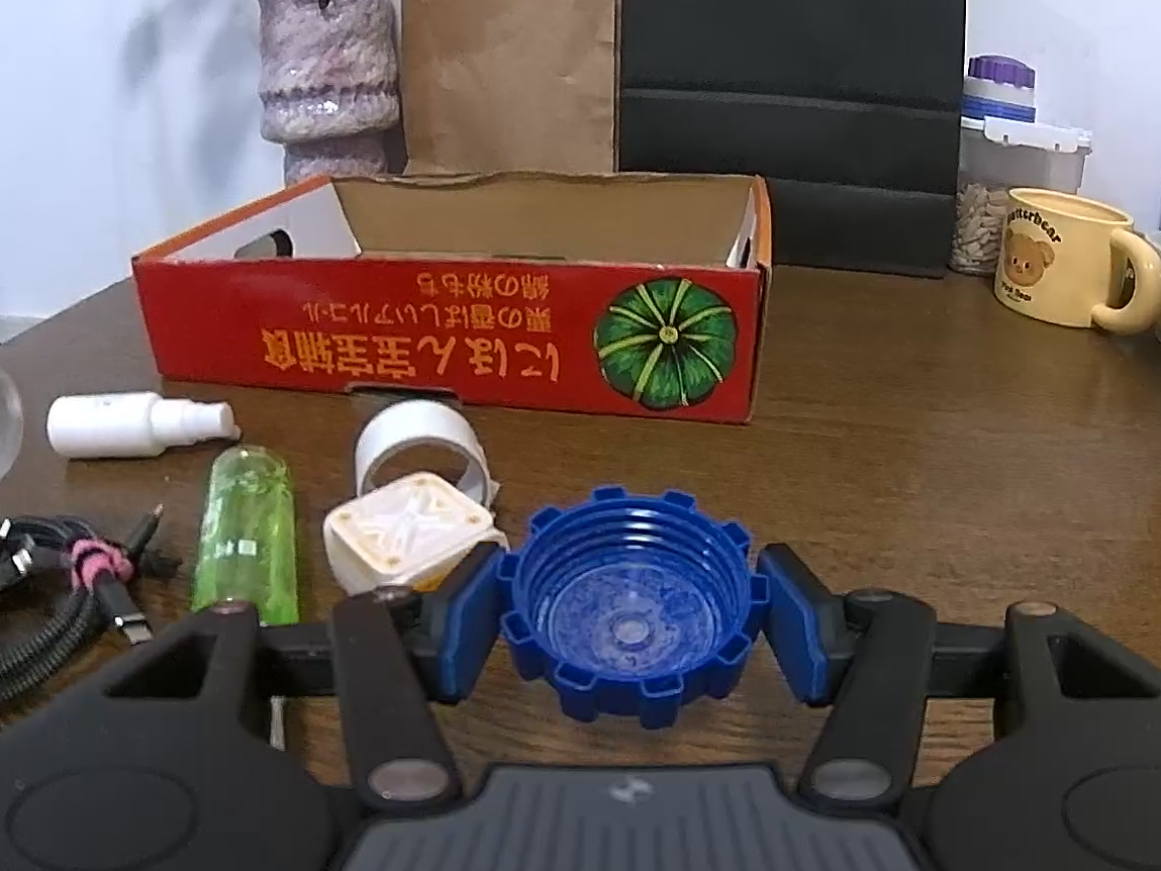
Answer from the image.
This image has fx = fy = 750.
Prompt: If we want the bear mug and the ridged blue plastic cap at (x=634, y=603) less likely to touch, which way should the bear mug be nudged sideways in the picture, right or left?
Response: Right.

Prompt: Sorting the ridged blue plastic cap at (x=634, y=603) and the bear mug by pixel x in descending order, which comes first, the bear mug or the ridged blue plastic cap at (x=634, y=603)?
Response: The bear mug.

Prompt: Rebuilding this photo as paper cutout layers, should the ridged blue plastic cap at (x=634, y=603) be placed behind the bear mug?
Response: No.

